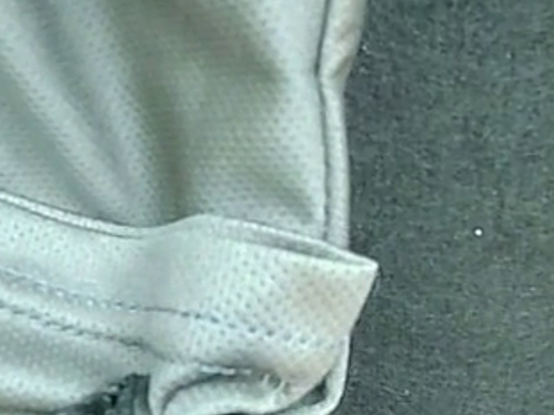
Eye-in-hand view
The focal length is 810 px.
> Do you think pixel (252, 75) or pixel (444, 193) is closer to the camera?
Pixel (252, 75) is the nearer one.
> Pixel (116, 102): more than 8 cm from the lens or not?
yes
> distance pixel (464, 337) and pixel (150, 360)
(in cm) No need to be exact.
That's roughly 7 cm.
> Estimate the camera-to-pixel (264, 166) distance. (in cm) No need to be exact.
Pixel (264, 166) sits about 14 cm away.
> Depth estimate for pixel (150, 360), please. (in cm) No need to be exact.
I'd estimate 14 cm.
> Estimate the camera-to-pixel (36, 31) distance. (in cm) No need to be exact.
It's roughly 14 cm from the lens.
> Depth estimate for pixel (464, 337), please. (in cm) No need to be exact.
Roughly 17 cm from the viewpoint.
